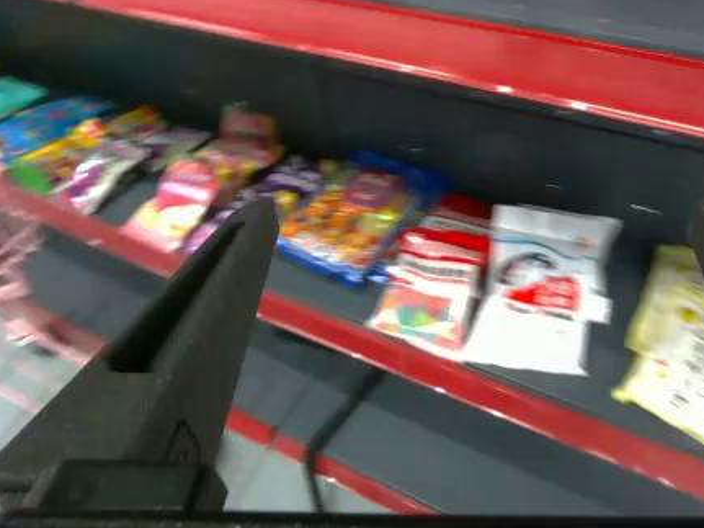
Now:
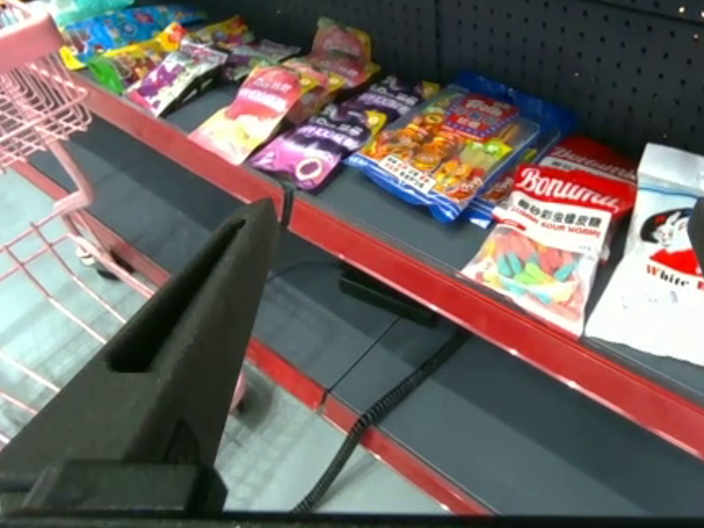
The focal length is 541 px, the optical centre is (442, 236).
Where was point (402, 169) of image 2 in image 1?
[311, 244]
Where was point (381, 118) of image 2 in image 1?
[290, 198]
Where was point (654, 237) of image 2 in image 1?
[505, 280]
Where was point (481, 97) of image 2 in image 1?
[371, 170]
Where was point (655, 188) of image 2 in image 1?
[507, 239]
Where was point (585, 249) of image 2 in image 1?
[457, 294]
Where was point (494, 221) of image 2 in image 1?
[388, 279]
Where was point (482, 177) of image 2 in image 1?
[377, 243]
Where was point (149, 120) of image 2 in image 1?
[80, 218]
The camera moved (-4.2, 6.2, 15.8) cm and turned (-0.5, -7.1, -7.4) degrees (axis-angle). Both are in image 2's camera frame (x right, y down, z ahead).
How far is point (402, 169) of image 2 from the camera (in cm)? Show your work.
Same point in image 1: (311, 244)
Lens distortion: small
Without the rotation = (311, 244) rotated by (0.5, 7.1, 7.4) degrees = (380, 227)
Parallax in y = 227 − 169 = 58 px
Pixels from centre = 227 − 236 = -9 px
Depth = (focal length × move down − pixels from centre × move ahead) ÷ parallax = (541 × 6.2 − (-9) × 15.8) ÷ 58 = (3354.2 − (-142.2)) ÷ 58 = 3496.4 ÷ 58 = 60.3 cm
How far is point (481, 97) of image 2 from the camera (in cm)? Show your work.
Same point in image 1: (371, 170)
Lens distortion: small
Without the rotation = (371, 170) rotated by (0.5, 7.1, 7.4) degrees = (448, 161)
Parallax in y = 161 − 97 = 64 px
Pixels from centre = 161 − 236 = -75 px
Depth = (focal length × move down − pixels from centre × move ahead) ÷ parallax = (541 × 6.2 − (-75) × 15.8) ÷ 64 = (3354.2 − (-1185)) ÷ 64 = 4539.2 ÷ 64 = 70.9 cm
